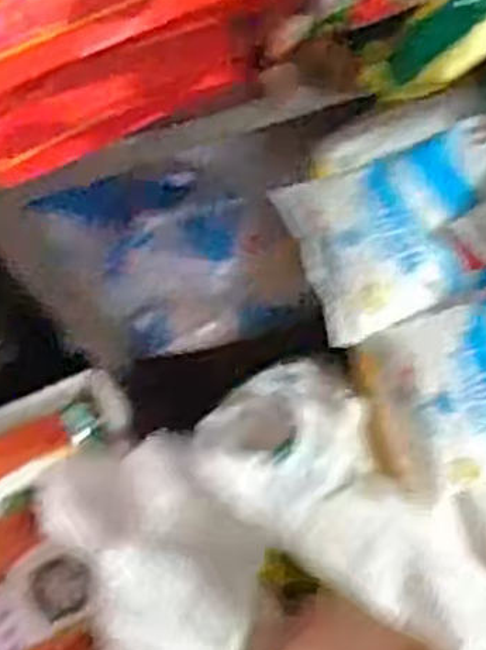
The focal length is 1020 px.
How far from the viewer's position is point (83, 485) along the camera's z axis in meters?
0.508

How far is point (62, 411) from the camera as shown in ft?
2.626

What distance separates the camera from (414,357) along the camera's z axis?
2.077ft

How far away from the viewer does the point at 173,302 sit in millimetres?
797

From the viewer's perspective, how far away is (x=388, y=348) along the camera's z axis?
0.647 m

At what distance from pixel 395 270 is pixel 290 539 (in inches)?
9.32

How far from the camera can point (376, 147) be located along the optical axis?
2.260ft

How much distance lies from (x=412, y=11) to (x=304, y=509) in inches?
9.00

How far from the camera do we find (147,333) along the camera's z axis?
2.627ft

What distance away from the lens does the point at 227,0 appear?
0.437m

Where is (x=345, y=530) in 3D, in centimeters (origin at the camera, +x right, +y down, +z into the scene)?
(4.7, 9.3, 46.4)

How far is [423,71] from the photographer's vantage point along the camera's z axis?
1.625 feet

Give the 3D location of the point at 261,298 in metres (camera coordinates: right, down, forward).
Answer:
(0.015, -0.022, 0.824)

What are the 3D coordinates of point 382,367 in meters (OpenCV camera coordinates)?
(0.089, 0.027, 0.644)

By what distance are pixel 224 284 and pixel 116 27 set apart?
1.260ft

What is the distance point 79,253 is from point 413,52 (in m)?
0.407
